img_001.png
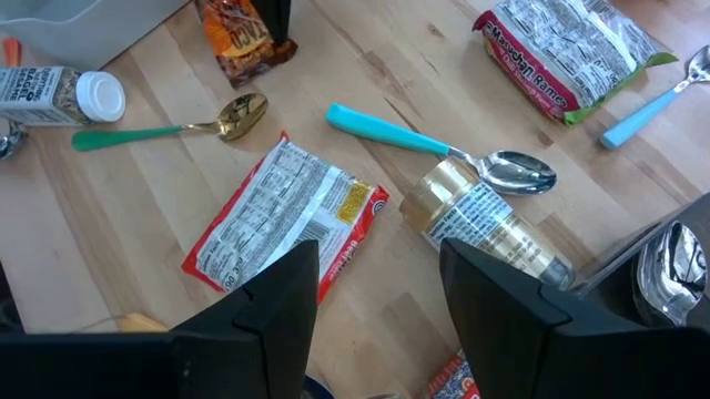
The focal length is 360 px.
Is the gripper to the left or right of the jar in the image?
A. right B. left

A

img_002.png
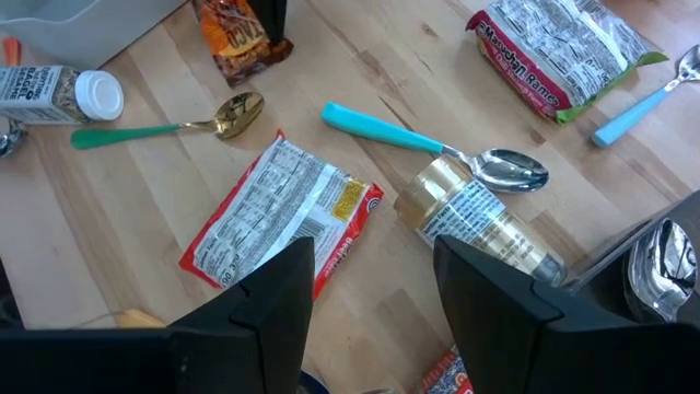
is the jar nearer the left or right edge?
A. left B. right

A

